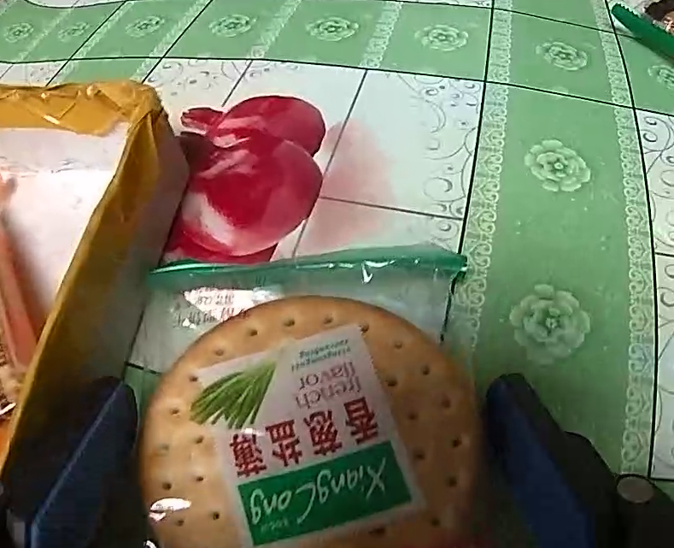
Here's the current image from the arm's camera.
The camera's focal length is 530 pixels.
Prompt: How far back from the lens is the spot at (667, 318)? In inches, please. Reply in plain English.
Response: From the viewpoint of this photo, the spot at (667, 318) is 5.0 in away.

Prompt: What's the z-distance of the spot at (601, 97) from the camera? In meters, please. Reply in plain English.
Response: In camera coordinates, the spot at (601, 97) has a depth of 0.176 m.

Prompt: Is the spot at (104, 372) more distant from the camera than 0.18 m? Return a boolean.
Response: False

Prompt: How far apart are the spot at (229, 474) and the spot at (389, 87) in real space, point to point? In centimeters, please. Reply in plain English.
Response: The segment joining the spot at (229, 474) and the spot at (389, 87) has a length of 14.7 cm.

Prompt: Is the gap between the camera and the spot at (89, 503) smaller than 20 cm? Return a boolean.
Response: True

